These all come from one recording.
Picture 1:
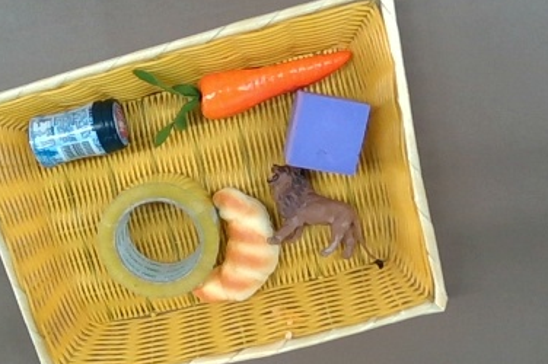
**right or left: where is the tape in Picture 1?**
left

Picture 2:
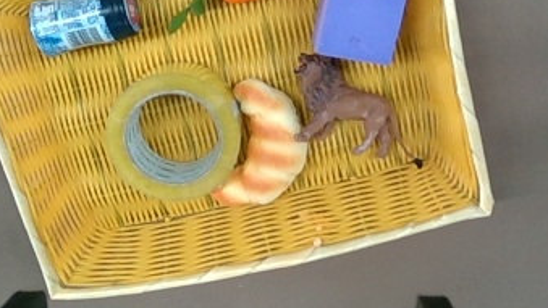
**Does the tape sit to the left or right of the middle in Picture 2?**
left

